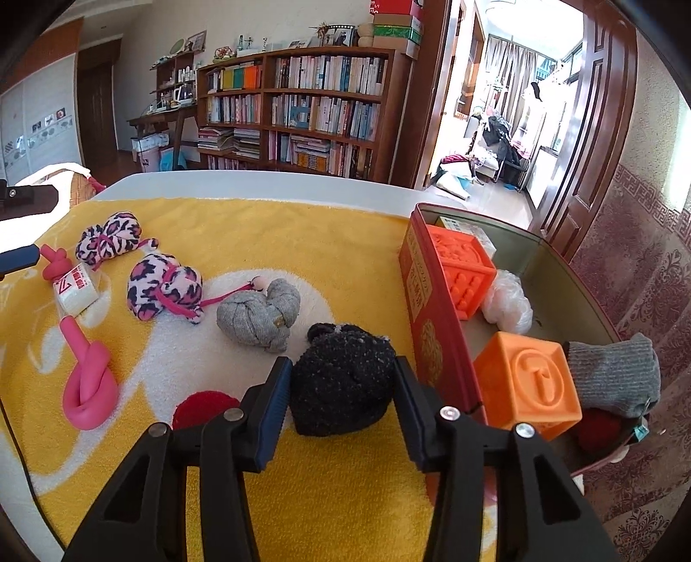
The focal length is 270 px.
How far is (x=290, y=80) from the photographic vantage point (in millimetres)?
1156

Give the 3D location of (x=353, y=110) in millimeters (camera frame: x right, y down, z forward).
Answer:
(66, -950, 1123)

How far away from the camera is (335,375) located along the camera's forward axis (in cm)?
10.8

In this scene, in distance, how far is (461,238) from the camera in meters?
0.202

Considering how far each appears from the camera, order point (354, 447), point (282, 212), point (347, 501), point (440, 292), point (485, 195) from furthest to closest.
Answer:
point (485, 195), point (282, 212), point (440, 292), point (354, 447), point (347, 501)

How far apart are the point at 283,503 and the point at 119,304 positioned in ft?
0.666

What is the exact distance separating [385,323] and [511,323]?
10.2 centimetres

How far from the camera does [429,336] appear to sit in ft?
0.507

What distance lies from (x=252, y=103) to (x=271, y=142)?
13.67 inches

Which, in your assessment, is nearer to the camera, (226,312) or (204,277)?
(226,312)

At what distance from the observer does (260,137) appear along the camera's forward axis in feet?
4.733

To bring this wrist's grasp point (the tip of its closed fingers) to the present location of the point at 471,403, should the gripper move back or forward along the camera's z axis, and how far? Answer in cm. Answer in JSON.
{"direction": "back", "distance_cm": 3.6}

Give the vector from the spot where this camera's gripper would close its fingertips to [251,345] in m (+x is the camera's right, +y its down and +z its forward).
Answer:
(-0.054, -0.006, 0.023)

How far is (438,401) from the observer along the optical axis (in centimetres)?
8.2

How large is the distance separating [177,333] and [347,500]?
0.153 metres

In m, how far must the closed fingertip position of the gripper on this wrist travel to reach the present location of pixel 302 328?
0.063

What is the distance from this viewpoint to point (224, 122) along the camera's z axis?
1534 mm

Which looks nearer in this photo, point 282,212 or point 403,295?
point 403,295

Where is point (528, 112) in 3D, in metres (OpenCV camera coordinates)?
(2.679, -2.596, 2.360)

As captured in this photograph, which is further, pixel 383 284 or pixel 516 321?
pixel 383 284

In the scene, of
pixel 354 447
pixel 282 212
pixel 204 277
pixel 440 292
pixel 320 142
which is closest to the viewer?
pixel 354 447

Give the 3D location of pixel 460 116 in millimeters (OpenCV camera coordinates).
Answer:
(1577, -2332, 2634)

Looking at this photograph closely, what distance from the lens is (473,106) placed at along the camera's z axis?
2.942 metres

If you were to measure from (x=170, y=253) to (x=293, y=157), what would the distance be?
148.4 centimetres

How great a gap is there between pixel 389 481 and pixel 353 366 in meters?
0.069

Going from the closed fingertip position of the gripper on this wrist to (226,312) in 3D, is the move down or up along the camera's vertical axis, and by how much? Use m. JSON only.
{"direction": "up", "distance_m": 0.027}

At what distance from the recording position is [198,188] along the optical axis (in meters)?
0.375
